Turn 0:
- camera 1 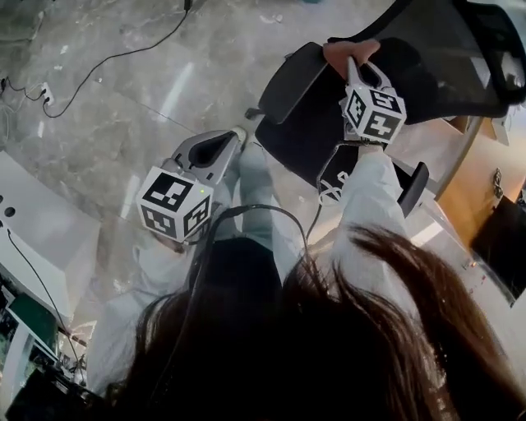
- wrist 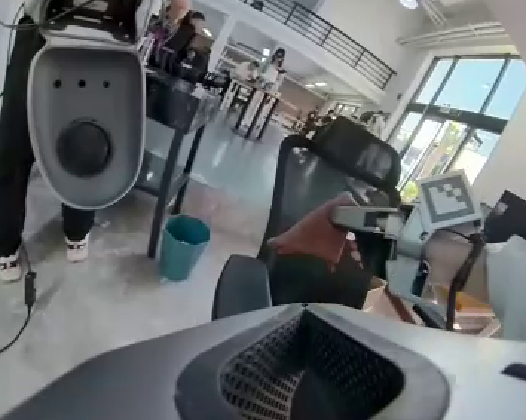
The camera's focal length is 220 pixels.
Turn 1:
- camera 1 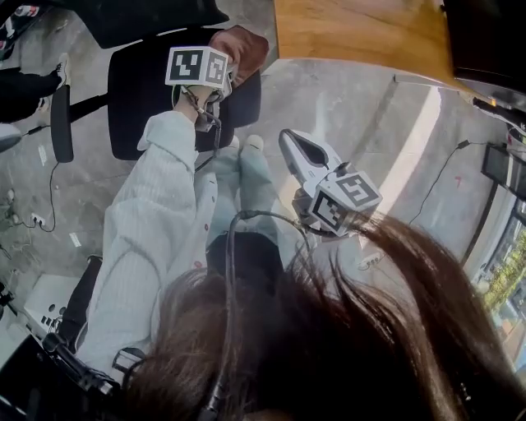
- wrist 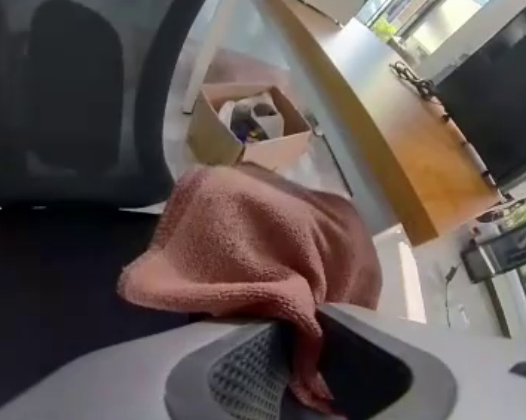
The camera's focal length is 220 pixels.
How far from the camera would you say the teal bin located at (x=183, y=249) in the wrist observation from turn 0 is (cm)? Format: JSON {"estimate_cm": 103}
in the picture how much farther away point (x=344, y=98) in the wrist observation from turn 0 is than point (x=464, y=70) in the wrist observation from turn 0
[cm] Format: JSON {"estimate_cm": 301}
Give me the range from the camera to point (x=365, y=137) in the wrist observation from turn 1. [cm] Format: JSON {"estimate_cm": 18}
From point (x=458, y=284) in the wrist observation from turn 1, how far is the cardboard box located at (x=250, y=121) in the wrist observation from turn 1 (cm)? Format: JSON {"estimate_cm": 250}
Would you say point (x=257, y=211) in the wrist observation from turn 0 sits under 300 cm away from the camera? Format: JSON {"estimate": true}
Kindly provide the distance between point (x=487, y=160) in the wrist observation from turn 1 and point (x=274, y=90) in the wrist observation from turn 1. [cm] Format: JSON {"estimate_cm": 103}
